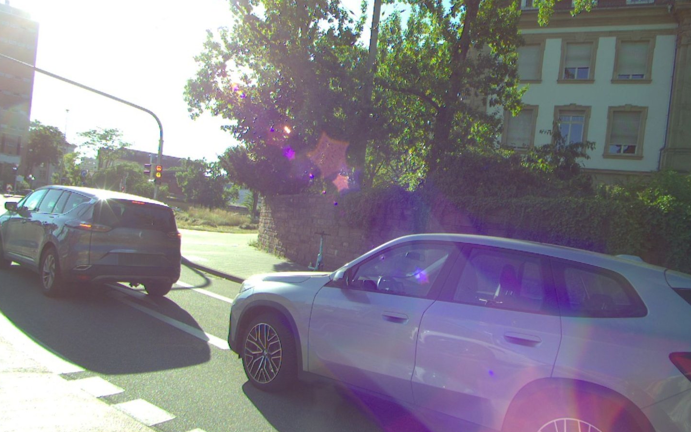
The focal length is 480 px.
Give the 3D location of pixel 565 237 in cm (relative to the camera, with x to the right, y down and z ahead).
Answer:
(443, 42, 943)

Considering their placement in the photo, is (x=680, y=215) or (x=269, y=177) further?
(x=269, y=177)

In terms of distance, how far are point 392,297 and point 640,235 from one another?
7.02 m

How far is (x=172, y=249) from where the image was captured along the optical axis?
25.7 feet

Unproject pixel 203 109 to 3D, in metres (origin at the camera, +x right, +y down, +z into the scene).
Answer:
(-4.67, -3.38, 16.03)

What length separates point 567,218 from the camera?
9.40 metres

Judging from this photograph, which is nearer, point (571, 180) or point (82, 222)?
point (82, 222)

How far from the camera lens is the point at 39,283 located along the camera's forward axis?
8343 mm

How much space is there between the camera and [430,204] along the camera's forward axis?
11837 millimetres

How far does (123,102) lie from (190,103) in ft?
17.8

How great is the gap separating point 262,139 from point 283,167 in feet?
4.56

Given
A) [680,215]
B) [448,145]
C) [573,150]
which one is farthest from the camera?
[448,145]

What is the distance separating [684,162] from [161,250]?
93.2 feet

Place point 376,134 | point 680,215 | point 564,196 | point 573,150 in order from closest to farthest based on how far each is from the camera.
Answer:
point 680,215, point 564,196, point 573,150, point 376,134

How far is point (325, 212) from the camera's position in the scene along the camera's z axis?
15538 mm

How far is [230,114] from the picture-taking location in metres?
19.3

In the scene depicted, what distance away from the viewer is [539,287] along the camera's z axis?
3.10 metres

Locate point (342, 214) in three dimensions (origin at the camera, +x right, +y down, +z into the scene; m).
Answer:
(-0.09, -0.03, 14.62)

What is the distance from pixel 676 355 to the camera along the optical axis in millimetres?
2558

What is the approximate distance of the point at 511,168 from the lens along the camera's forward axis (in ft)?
36.9

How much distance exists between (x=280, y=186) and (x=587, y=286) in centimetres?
1643

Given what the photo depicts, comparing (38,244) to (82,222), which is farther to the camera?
(38,244)

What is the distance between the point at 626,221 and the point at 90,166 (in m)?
55.5
